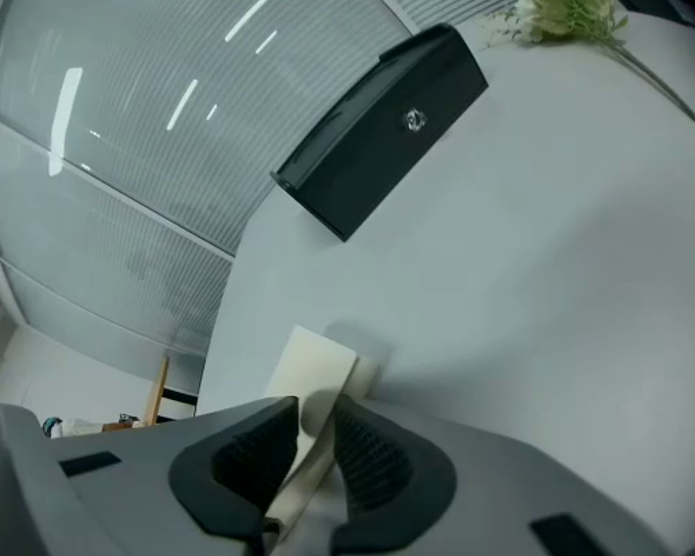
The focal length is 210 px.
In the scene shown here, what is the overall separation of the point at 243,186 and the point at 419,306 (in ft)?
2.673

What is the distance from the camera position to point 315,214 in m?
0.181

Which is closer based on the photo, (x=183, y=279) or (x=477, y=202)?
(x=477, y=202)

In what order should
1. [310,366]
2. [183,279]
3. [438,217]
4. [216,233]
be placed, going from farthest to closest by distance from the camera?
[183,279]
[216,233]
[438,217]
[310,366]

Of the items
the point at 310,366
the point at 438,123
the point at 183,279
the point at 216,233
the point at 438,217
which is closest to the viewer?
the point at 310,366

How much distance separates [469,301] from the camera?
0.106m

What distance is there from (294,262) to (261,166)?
617mm

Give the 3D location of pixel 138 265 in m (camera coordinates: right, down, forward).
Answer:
(-1.080, -0.085, 0.772)

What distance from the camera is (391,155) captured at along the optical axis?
0.176 meters

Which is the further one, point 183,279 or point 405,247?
point 183,279

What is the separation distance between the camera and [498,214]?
0.379 feet

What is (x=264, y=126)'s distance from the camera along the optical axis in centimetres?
58.7

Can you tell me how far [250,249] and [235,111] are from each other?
500 mm

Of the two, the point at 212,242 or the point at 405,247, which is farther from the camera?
the point at 212,242

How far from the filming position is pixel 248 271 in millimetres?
406

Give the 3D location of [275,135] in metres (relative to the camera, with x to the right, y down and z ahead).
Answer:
(-0.231, -0.497, 0.619)

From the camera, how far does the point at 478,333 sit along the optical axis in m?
0.095

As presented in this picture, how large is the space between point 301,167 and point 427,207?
0.399 ft

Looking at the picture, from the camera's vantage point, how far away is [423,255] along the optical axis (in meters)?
0.140

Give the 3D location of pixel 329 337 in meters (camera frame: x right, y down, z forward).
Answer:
(-0.014, 0.047, 0.160)

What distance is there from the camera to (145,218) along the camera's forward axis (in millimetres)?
644

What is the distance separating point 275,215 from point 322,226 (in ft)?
0.849

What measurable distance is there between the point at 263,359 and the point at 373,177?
218 millimetres
